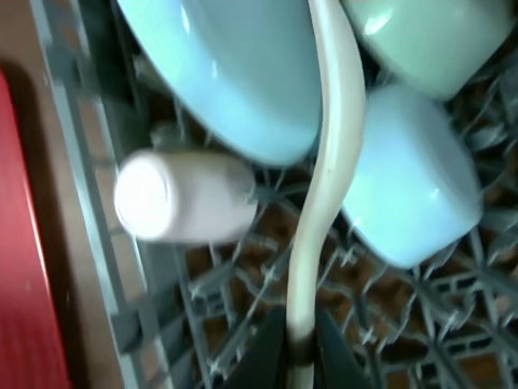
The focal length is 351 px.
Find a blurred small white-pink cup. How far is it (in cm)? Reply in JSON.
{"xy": [182, 194], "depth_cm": 21.9}
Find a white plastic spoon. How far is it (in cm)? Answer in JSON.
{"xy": [327, 185], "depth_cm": 8.0}
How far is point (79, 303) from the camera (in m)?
0.341
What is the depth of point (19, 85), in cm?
34.5
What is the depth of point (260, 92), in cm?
16.6
